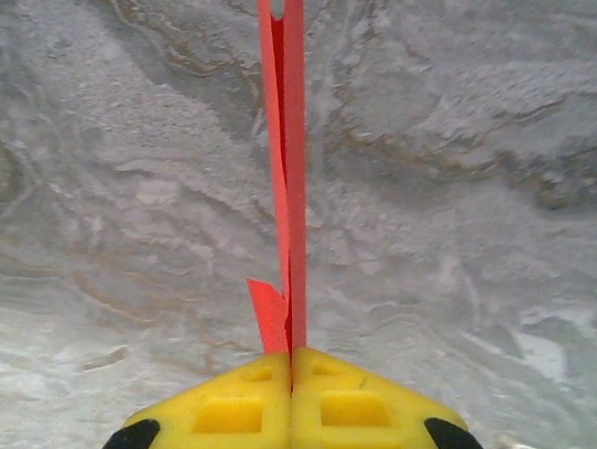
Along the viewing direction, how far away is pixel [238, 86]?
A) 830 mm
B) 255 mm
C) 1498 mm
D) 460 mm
B
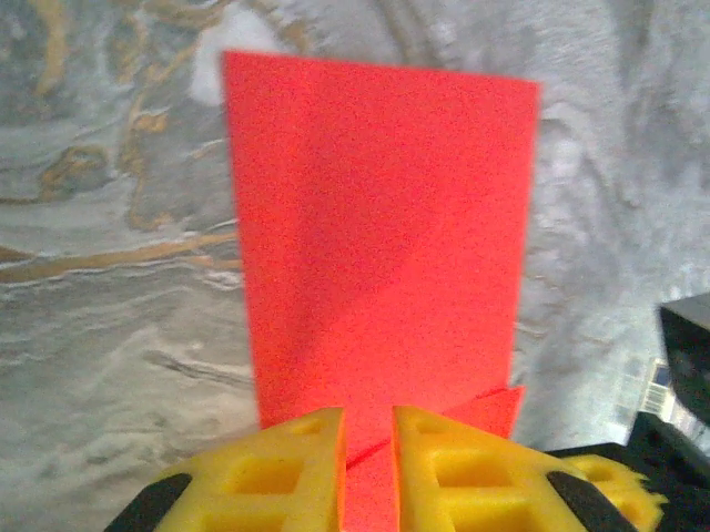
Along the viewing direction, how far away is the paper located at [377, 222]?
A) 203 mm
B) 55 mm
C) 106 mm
C
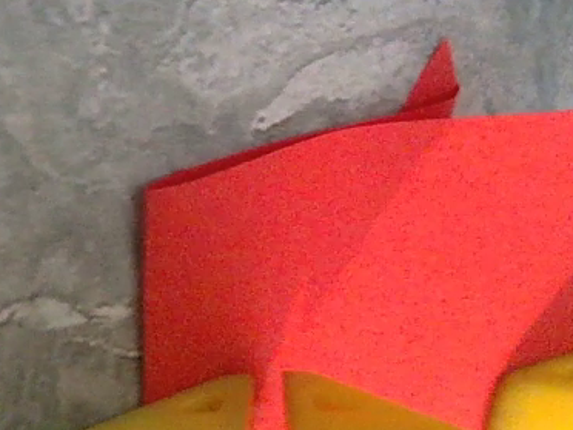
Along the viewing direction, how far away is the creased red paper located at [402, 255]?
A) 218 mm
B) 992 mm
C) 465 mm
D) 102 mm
D
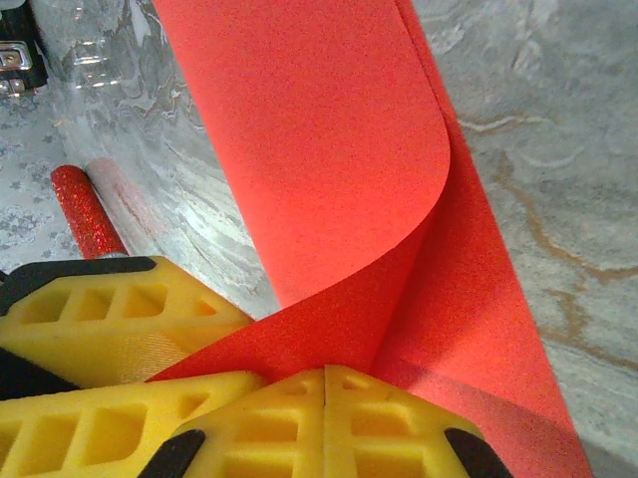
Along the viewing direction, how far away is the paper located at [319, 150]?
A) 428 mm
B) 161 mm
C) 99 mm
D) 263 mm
C
